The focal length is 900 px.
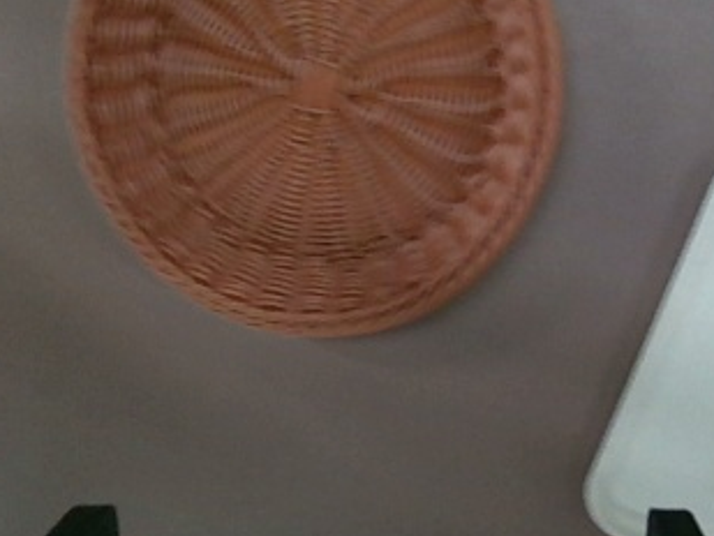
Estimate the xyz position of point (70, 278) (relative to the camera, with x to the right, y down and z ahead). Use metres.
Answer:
(-0.193, 0.006, 0.635)

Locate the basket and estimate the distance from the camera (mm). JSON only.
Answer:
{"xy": [315, 75], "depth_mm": 551}

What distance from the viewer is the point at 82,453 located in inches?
25.97

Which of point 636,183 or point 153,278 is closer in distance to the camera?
point 636,183

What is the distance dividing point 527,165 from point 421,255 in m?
0.092

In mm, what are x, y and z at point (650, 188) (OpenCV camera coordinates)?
(179, -49, 530)

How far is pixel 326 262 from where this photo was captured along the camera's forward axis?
570mm

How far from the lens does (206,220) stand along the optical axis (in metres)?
0.585

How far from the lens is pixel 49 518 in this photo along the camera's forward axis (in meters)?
0.676

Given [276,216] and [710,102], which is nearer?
[710,102]

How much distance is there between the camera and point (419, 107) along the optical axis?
0.540m

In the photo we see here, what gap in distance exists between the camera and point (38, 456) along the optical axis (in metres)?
0.668

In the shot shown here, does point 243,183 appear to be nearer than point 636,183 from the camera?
No

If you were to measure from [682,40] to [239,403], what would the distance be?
371mm

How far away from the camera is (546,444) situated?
578 millimetres

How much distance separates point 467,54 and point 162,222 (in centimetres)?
21.4

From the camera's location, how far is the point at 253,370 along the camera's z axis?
2.022ft

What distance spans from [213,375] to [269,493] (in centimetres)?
9.0
